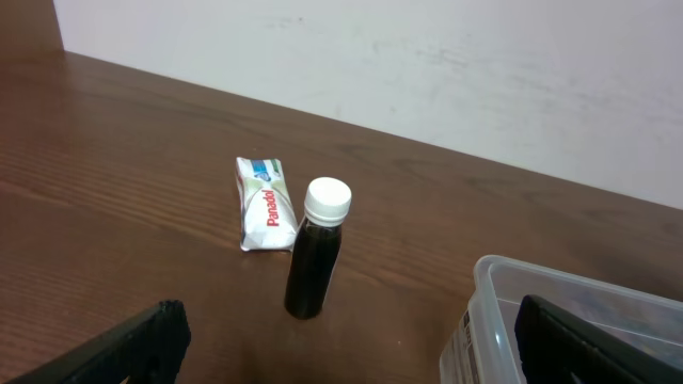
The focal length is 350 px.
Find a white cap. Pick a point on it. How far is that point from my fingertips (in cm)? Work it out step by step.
Where the fingertips would meet: at (341, 315), depth ≈ 9.5 cm
White cap: at (328, 195), depth ≈ 22.3 cm
Forward = object depth - fingertip depth = 22.3 - 9.5 = 12.8 cm
Right of the fingertips ≈ -1.0 cm
Down from the fingertips ≈ -3.2 cm
Distance = √(forward² + right² + down²) = √(12.8² + (-1.0)² + (-3.2)²) = 13.2 cm
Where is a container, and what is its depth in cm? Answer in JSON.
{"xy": [638, 316], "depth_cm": 23.5}
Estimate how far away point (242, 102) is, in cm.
57.9
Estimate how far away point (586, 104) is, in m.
0.532
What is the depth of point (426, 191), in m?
0.476
